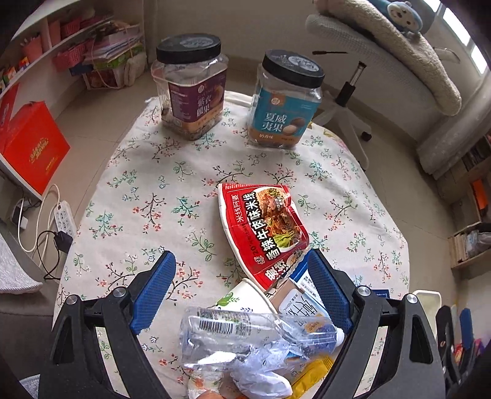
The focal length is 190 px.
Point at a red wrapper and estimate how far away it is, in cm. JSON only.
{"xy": [264, 230], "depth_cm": 21.1}
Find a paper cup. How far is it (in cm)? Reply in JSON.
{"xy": [244, 297], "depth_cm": 17.8}
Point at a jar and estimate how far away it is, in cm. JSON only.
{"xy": [190, 67], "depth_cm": 19.2}
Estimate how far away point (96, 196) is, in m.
0.234
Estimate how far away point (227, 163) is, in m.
0.298
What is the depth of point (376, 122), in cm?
98.8
